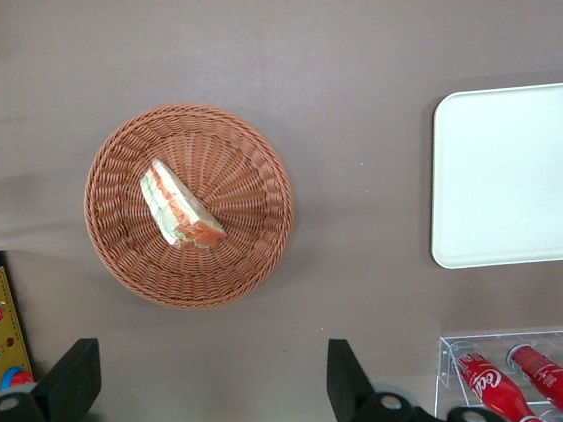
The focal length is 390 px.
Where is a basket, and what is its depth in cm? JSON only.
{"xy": [243, 256], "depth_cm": 59.8}
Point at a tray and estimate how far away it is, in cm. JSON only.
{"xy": [498, 175], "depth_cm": 58.0}
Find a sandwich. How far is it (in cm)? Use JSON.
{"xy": [179, 205], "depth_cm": 49.1}
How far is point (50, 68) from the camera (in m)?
0.555
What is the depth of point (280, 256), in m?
0.554
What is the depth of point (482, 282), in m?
0.622
